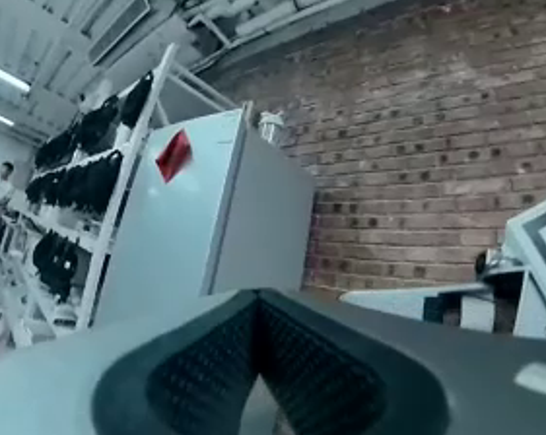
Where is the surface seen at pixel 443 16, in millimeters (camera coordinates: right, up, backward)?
(848, 905, -1087)

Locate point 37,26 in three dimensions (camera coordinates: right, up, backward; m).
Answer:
(-2.327, 1.776, -1.939)

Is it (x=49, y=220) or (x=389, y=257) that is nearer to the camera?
(x=389, y=257)

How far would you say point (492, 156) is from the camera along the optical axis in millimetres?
910

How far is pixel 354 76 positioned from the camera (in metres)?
1.339

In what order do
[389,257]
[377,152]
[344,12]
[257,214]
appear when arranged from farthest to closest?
[344,12]
[377,152]
[389,257]
[257,214]

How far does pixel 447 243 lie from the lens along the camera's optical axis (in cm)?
96.1

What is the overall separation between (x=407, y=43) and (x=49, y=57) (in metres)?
3.638

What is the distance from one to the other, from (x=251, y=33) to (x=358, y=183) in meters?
1.226

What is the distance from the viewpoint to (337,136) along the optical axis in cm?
132.6

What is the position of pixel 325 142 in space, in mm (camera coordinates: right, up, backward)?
(254, 350, -1358)

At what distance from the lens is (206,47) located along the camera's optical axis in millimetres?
1921

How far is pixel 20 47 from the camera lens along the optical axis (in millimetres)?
2390

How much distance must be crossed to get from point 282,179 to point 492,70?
953mm

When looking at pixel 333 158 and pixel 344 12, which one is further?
pixel 344 12

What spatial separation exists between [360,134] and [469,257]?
0.667m

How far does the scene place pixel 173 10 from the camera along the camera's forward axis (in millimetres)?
1731

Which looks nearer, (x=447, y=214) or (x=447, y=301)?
(x=447, y=301)

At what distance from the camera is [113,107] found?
4.637ft

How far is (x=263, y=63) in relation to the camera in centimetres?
181.0

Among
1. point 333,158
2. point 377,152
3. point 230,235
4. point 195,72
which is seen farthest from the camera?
point 195,72

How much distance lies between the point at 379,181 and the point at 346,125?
13.16 inches

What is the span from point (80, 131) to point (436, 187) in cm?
192.4
